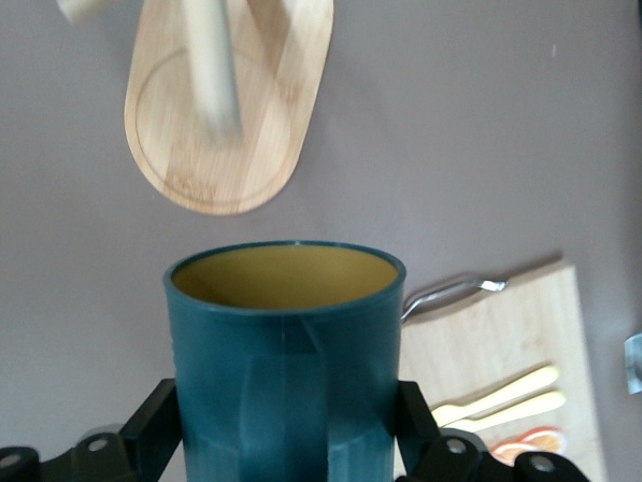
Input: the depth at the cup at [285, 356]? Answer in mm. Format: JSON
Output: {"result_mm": 100}
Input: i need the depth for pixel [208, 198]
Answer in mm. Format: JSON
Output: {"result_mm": 344}
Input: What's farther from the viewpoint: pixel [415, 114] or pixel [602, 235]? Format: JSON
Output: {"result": "pixel [602, 235]"}
